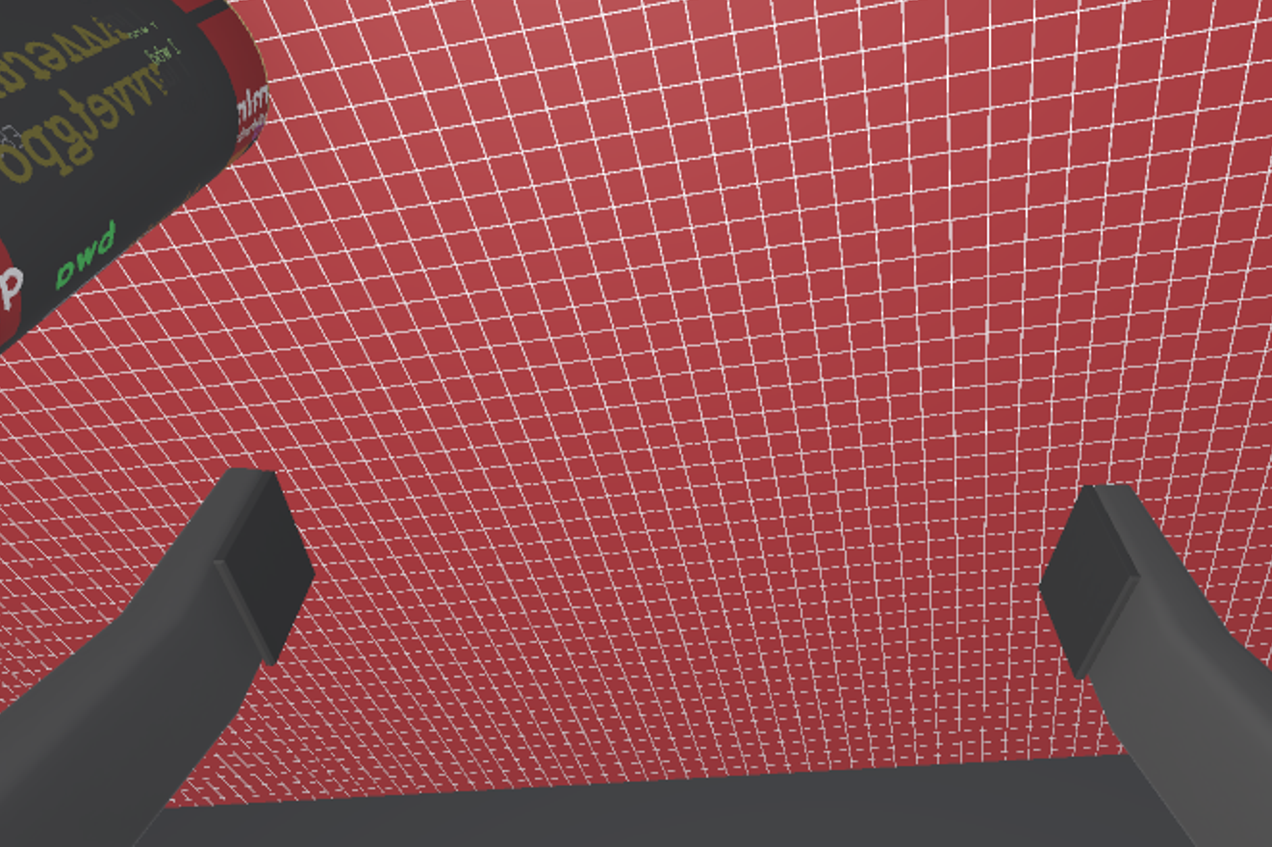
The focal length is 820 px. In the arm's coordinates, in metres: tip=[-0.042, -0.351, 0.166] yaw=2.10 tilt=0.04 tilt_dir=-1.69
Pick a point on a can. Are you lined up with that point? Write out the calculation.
Can: pixel (104, 116)
Where the gripper would land: (704, 112)
Gap right in the picture ≈ -0.131 m
Gap up in the picture ≈ 0.022 m
Picture right, in the arm's axes = (cos(yaw), sin(yaw)) = (cos(2.10), sin(2.10)) = (-0.505, 0.863)
Picture up, in the arm's axes = (-sin(yaw), cos(yaw)) = (-0.863, -0.505)
Move = gap right × picture right + gap up × picture up = -0.131 × (-0.505, 0.863) + 0.022 × (-0.863, -0.505) = (0.047, -0.124) m
Goal = tip + move = (-0.042, -0.351) + (0.047, -0.124) = (0.005, -0.475) m
Length of the move = √(0.047² + (-0.124)²) = 0.133 m
Lined up (within 0.02 m)? 0.133 ≥ 0.02, so no
